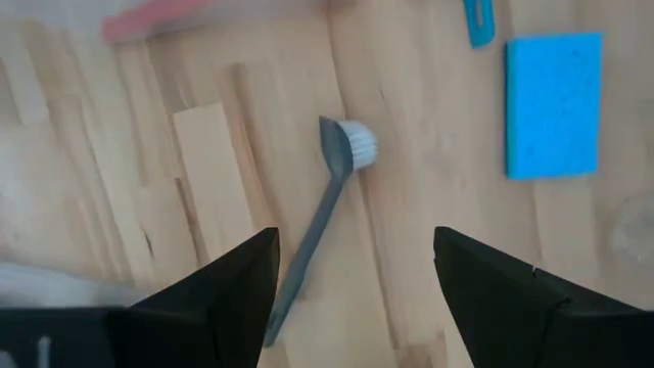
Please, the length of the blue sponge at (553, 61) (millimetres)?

103 mm

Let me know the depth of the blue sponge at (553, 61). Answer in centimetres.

23.9 cm

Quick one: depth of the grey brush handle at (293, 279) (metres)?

0.277 m

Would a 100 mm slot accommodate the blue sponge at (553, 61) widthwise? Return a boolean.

True

